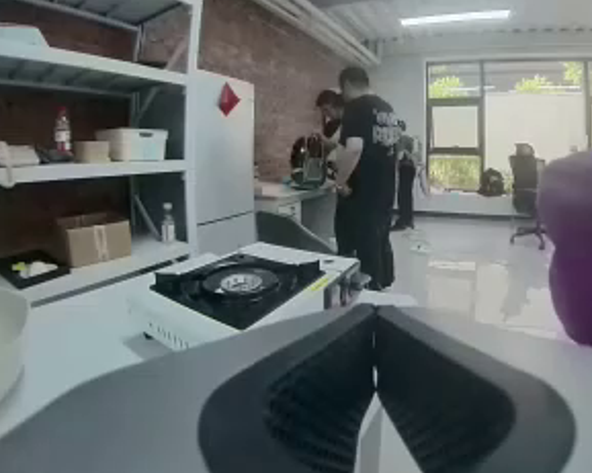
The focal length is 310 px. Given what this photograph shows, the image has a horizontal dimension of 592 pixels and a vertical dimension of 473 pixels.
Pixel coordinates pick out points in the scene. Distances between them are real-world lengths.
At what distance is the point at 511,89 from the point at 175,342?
507.1 centimetres

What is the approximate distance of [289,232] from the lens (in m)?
1.34

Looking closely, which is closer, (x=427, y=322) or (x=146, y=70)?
(x=427, y=322)

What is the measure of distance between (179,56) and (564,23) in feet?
15.73

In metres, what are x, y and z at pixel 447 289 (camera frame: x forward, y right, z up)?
(2.442, 1.245, -0.496)

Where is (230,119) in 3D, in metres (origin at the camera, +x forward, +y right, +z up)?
(1.788, -0.415, 0.683)

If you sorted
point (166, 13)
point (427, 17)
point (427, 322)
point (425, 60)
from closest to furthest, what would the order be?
point (427, 322)
point (166, 13)
point (427, 17)
point (425, 60)

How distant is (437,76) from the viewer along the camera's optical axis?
4.09 metres

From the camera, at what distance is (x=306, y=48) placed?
3.30 metres

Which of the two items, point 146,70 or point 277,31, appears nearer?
point 146,70

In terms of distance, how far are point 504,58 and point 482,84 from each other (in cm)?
55.7

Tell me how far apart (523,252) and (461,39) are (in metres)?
3.34

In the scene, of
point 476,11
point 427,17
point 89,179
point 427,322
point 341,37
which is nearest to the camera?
point 427,322

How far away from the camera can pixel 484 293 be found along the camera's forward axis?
2307 mm

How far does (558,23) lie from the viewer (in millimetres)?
2550

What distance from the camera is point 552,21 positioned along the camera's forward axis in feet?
8.35

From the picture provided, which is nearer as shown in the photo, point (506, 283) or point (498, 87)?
point (506, 283)

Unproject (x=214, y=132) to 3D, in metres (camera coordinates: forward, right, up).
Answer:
(1.715, -0.485, 0.577)

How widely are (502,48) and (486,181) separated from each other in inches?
83.30

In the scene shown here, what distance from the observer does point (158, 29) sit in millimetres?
1836

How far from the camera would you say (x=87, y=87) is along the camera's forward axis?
152.6 centimetres

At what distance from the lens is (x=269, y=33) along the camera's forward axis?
8.990ft

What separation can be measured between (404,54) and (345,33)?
1589 mm
